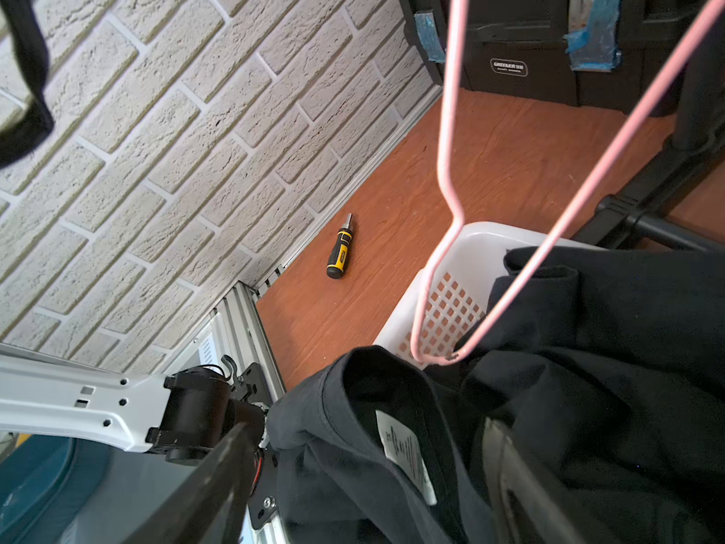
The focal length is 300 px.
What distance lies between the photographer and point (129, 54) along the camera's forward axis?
0.419m

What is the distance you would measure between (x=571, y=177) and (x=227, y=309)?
625mm

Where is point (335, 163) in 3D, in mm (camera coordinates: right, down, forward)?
(-56, -213, 644)

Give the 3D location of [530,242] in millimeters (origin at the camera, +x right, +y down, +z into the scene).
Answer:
(132, -22, 235)

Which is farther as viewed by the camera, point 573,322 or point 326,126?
point 326,126

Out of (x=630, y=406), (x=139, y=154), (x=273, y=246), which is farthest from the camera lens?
(x=273, y=246)

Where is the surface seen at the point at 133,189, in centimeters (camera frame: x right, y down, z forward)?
(-36.7, -12.4, 49.9)

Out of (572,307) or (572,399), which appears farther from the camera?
(572,307)

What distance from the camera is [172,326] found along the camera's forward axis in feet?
2.131

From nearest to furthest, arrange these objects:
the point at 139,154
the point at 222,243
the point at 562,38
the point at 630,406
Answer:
the point at 630,406 < the point at 562,38 < the point at 139,154 < the point at 222,243

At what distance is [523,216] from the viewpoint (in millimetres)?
365

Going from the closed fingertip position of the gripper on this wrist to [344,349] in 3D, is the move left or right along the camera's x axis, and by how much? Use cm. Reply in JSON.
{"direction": "left", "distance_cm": 2.8}

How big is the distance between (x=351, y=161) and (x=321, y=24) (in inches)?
8.90

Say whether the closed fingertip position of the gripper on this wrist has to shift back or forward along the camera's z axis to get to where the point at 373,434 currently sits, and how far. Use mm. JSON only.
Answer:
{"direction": "forward", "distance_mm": 72}

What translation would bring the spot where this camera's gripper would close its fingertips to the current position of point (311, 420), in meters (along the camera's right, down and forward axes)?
(-0.035, 0.038, 0.100)

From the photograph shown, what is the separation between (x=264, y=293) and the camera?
63.3 centimetres

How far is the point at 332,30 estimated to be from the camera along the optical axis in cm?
52.2

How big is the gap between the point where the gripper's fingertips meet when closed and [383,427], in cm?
8.0

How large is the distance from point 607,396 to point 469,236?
5.63 inches

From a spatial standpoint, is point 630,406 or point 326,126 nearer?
point 630,406

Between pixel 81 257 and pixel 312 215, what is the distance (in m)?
0.398

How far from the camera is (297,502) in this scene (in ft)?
0.725

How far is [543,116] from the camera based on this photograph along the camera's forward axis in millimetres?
416

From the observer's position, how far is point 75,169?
0.454 metres

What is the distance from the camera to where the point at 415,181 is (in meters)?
0.506

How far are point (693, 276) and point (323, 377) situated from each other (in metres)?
0.218

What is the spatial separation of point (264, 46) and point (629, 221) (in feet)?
1.774
